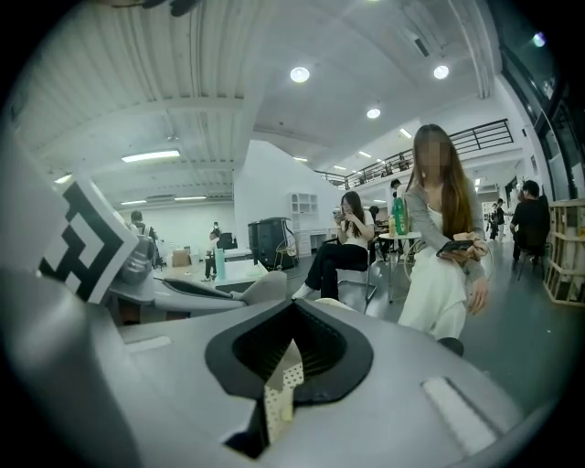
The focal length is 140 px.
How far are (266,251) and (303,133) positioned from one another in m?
5.805

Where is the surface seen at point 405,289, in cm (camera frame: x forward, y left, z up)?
(127.6, -128.7, -66.8)

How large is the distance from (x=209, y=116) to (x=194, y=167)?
1.591 metres

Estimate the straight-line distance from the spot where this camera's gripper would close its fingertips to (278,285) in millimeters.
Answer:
63

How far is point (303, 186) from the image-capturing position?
4162 millimetres

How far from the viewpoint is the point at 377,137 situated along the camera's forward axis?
4679 millimetres

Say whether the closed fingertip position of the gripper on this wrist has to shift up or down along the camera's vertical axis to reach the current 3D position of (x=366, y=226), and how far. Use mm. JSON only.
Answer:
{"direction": "up", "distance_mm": 107}

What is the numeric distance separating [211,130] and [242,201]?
60.20 inches

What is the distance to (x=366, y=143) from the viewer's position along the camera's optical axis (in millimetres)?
5101

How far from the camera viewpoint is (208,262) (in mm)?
2840

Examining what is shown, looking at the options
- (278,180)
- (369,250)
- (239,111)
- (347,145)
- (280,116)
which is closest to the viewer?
(369,250)

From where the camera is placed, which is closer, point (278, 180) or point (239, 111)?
point (239, 111)

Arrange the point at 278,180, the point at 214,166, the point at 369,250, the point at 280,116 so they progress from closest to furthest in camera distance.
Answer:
the point at 369,250 < the point at 214,166 < the point at 278,180 < the point at 280,116

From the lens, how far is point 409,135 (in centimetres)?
405.2

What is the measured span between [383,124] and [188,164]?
6740 mm

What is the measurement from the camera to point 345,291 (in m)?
1.547

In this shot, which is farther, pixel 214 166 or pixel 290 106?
pixel 290 106

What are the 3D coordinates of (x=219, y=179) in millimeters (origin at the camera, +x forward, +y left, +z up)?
(4021, 2442, 1711)

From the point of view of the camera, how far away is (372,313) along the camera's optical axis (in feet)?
3.389

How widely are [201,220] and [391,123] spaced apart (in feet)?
27.478

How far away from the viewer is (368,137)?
16.054 ft

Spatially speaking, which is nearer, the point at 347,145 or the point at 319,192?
the point at 319,192

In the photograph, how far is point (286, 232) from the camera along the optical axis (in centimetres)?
272.7

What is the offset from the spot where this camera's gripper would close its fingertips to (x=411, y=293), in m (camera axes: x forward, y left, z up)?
(0.323, -0.482, -0.198)

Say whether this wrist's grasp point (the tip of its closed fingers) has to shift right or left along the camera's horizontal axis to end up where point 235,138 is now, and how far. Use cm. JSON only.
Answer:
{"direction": "left", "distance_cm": 109.5}

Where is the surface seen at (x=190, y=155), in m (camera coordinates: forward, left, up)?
(2.367, 2.280, 1.670)

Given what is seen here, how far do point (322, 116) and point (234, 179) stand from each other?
4480 millimetres
